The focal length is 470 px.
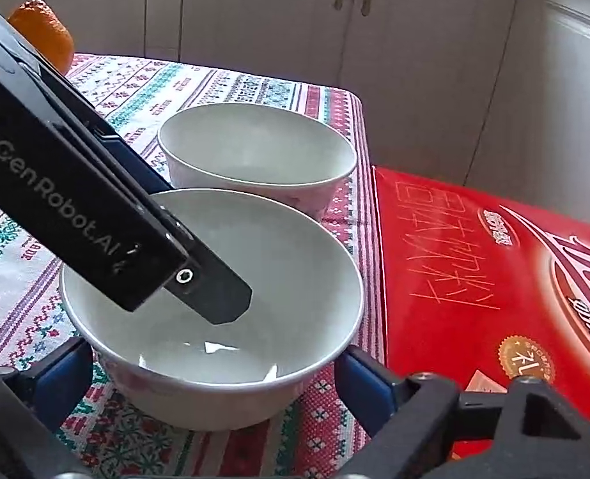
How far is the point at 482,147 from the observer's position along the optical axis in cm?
112.7

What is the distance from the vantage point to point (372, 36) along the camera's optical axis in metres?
1.01

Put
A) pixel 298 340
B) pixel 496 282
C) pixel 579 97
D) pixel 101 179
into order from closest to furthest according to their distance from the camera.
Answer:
1. pixel 101 179
2. pixel 298 340
3. pixel 496 282
4. pixel 579 97

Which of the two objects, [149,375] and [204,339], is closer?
[149,375]

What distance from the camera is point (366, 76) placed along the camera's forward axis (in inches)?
42.12

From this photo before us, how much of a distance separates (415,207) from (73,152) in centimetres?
31.1

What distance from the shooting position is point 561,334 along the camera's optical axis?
0.888ft

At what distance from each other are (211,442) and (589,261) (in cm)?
33.9

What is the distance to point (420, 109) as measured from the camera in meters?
1.11

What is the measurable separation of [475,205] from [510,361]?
0.17 meters

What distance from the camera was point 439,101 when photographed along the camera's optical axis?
3.583ft

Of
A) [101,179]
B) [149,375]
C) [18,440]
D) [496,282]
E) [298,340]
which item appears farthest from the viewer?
[496,282]

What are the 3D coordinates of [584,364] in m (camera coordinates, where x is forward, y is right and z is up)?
(0.252, 0.186, -0.077)

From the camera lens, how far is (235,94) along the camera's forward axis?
0.47 meters

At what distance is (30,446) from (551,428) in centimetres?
9.2

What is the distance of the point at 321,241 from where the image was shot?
0.18m

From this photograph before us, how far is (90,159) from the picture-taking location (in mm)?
96

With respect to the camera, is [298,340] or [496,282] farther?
[496,282]

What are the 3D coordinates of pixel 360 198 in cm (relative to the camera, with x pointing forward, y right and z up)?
(34.1, 4.8, 2.9)

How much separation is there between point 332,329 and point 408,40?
1.01 metres

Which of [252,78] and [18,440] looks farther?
[252,78]

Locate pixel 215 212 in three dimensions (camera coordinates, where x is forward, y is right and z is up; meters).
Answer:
(0.187, -0.031, 0.011)

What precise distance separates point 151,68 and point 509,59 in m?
0.85
